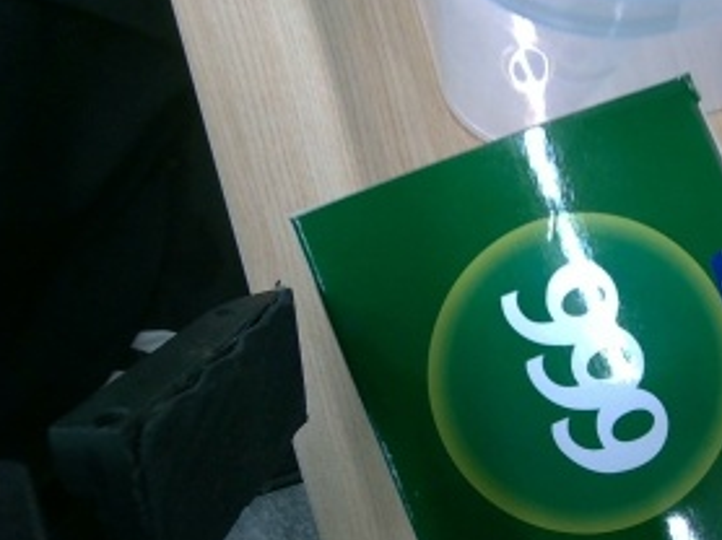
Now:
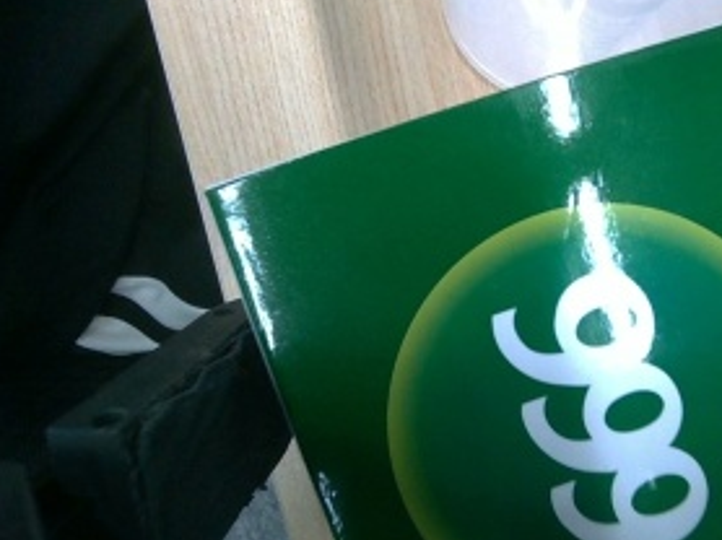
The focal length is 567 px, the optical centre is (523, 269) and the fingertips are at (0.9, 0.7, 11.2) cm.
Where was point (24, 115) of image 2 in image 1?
[72, 188]
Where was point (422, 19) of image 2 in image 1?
[421, 90]
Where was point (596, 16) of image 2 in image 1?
[562, 83]
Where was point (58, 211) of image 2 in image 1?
[89, 273]
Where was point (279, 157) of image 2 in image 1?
[308, 204]
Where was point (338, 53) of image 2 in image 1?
[353, 120]
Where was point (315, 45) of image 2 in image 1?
[334, 115]
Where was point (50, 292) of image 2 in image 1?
[75, 350]
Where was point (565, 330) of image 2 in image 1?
[553, 305]
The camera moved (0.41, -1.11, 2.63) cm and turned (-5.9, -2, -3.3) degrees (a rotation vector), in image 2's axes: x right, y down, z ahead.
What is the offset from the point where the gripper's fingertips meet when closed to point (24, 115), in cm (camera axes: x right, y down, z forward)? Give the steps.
Match in image 1: (72, 188)
Lens distortion: small
Corrected for the turn = (72, 188) rotated by (5.9, 2, 3.3) degrees = (101, 105)
Parallax in x = 101 − 24 = 77 px
Pixels from centre = 101 − 523 = -422 px
Depth = (focal length × move right − pixels from centre × move ahead) / parallax = (567 × 0.41 − (-422) × 2.63) / 77 = (232.47 − (-1109.86)) / 77 = 1342.33 / 77 = 17.4 cm
Right of the camera ≈ -15.5 cm
Down from the camera ≈ -4.8 cm
From the fingertips = (right, down, depth) − fingertips = (-15.5, -4.8, 17.4) − (0.9, 0.7, 11.2) = (-16.4, -5.5, 6.2) cm
Between the fingers? no
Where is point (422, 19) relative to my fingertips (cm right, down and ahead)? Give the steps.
Match in image 1: (421, 90)
Lens distortion: small
Corrected for the turn = (421, 90) rotated by (5.9, 2, 3.3) degrees = (450, 19)
Parallax in x = 450 − 422 = 28 px
Pixels from centre = 450 − 523 = -73 px
Depth = (focal length × move right − pixels from centre × move ahead) / parallax = (567 × 0.41 − (-73) × 2.63) / 28 = (232.47 − (-191.99)) / 28 = 424.46 / 28 = 15.2 cm
Right of the camera = (x − centre x) × depth / focal length = (422 − 523) × 15.2 / 567 = -2.7 cm
Down from the camera = (y − centre y) × depth / focal length = (19 − 269) × 15.2 / 567 = -6.7 cm
From the fingertips = (right, down, depth) − fingertips = (-2.7, -6.7, 15.2) − (0.9, 0.7, 11.2) = (-3.6, -7.4, 4.0) cm
Between the fingers? no
